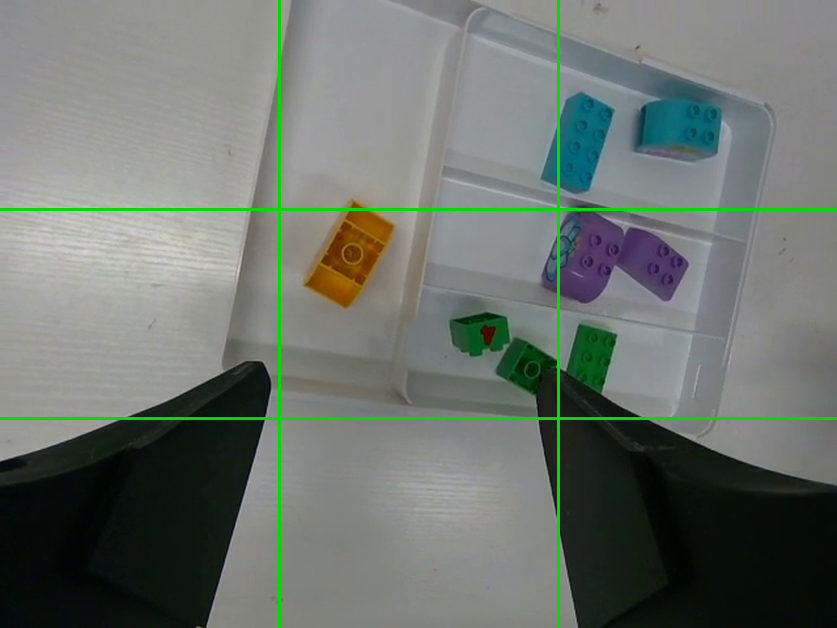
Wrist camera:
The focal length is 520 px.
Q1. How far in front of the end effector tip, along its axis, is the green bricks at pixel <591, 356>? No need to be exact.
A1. The green bricks at pixel <591, 356>: 0.15 metres.

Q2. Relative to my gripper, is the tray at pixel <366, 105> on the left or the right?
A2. Easy: left.

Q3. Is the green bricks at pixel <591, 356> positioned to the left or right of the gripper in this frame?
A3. The green bricks at pixel <591, 356>? right.

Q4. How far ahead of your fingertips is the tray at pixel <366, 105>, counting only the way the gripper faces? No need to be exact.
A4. 0.25 metres or so.

